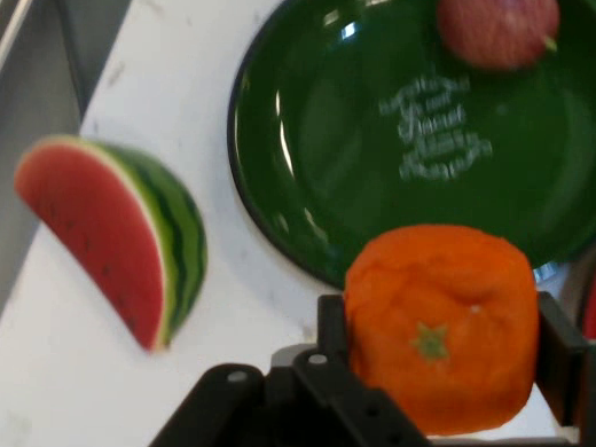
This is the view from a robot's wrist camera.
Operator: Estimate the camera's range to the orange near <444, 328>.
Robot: From the viewpoint of this photo, the orange near <444, 328> is 6.2 in away.
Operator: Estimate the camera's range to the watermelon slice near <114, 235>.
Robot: From the viewpoint of this photo, the watermelon slice near <114, 235> is 15.1 in away.
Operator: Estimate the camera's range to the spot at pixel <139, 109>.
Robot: From the viewpoint of this photo, the spot at pixel <139, 109> is 17.6 in away.
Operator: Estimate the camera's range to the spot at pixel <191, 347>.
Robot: From the viewpoint of this photo, the spot at pixel <191, 347> is 15.7 in away.
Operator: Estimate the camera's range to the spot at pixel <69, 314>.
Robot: From the viewpoint of this photo, the spot at pixel <69, 314> is 16.6 in away.
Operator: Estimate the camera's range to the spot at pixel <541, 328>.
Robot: From the viewpoint of this photo, the spot at pixel <541, 328> is 6.5 in away.
